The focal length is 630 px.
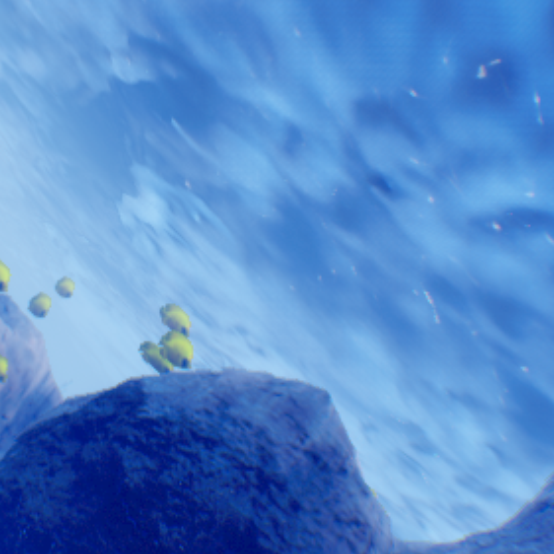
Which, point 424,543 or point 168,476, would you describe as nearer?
point 168,476

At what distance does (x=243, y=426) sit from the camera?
6286 mm

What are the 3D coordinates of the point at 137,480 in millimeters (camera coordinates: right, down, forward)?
(-1369, 1902, 6085)

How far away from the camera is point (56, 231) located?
3607 centimetres

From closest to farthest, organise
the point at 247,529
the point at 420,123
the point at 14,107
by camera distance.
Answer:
the point at 247,529 < the point at 420,123 < the point at 14,107

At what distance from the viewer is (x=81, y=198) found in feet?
86.5

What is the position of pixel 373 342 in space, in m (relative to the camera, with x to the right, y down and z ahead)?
(2.07, 1.42, 15.91)

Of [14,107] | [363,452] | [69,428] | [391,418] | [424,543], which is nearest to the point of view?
[69,428]

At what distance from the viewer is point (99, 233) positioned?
2840cm

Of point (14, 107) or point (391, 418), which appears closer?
point (391, 418)

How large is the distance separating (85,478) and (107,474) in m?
0.30

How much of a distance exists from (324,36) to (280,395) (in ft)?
18.4

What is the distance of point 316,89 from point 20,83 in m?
15.4

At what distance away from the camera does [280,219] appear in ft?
48.5

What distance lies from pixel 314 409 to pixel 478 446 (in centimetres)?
1017

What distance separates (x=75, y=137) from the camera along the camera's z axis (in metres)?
21.2

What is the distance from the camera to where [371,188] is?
11566 mm

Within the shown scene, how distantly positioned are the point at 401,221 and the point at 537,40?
179 inches

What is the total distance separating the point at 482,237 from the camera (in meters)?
10.6

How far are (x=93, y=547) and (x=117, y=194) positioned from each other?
57.8 feet

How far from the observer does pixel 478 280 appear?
1147 centimetres

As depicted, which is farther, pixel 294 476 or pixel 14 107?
pixel 14 107

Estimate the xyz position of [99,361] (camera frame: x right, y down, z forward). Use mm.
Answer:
(-19724, 9178, 68184)
